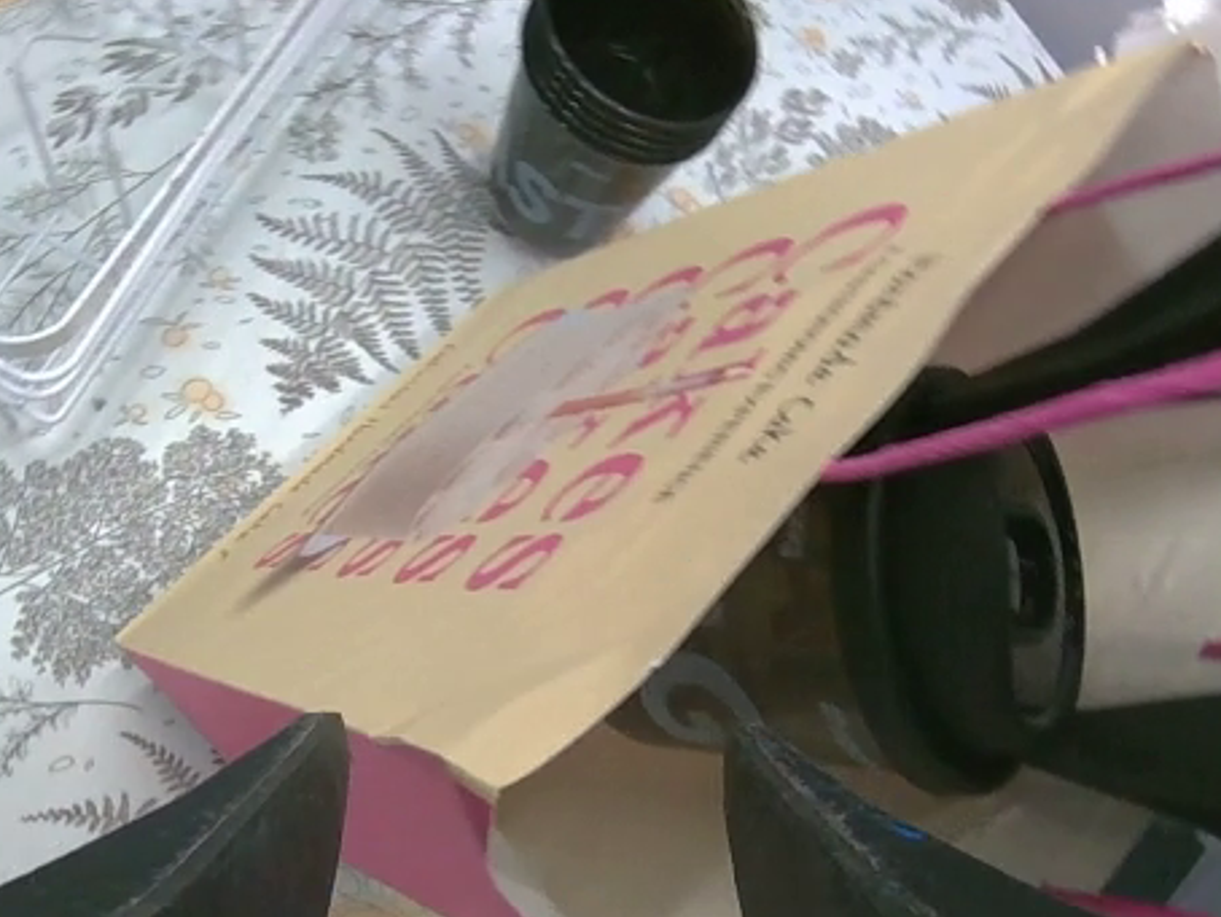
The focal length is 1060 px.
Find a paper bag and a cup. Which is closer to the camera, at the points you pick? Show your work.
Paper bag: pixel (474, 644), depth ≈ 17.5 cm
Cup: pixel (636, 47), depth ≈ 43.8 cm
Comparison: 17.5 < 43.8
Closer to the camera: paper bag
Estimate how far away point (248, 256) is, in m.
0.439
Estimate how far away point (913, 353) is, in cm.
16.6
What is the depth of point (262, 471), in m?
0.421
